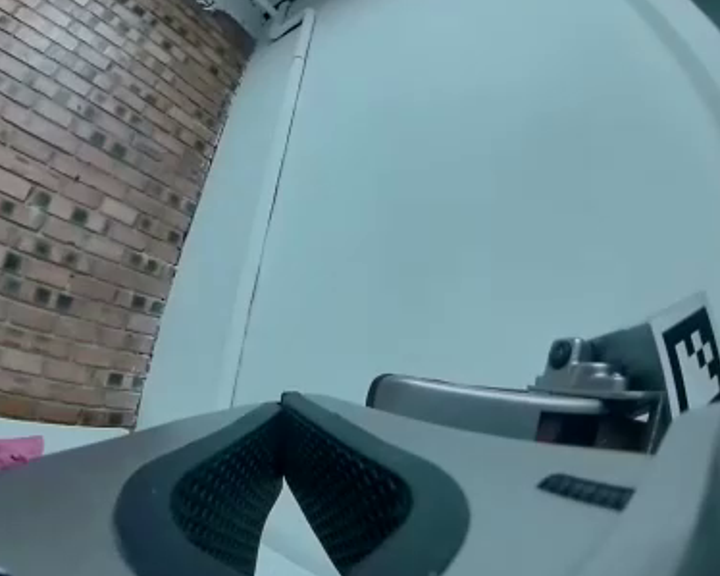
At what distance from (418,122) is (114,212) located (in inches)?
32.66

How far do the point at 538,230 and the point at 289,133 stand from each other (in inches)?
25.89

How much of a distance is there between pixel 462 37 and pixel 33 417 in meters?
1.43

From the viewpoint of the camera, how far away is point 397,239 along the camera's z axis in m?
0.51

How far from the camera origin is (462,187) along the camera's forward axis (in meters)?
0.48

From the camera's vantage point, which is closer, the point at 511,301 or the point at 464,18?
the point at 511,301

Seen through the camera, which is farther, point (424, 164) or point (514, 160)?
point (424, 164)

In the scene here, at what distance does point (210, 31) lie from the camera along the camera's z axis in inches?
33.65

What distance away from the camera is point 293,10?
1067mm

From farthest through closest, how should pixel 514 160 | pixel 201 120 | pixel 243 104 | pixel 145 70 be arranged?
1. pixel 243 104
2. pixel 201 120
3. pixel 145 70
4. pixel 514 160

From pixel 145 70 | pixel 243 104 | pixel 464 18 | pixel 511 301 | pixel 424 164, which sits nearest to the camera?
pixel 511 301

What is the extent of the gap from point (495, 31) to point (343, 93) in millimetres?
410

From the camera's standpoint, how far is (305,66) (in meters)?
0.83

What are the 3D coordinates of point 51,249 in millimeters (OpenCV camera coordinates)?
(-759, -83, 459)

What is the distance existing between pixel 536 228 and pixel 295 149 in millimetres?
586

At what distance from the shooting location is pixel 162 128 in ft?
2.38

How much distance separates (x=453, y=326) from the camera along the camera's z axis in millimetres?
431

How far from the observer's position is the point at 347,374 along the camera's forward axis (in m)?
0.47

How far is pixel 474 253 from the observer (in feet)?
1.47

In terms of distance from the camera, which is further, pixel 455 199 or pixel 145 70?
pixel 145 70

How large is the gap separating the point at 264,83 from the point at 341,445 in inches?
47.67

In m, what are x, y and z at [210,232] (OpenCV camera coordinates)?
(-0.435, -0.164, 0.766)

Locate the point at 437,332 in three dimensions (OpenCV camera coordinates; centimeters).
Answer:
(11.5, 6.5, 43.8)
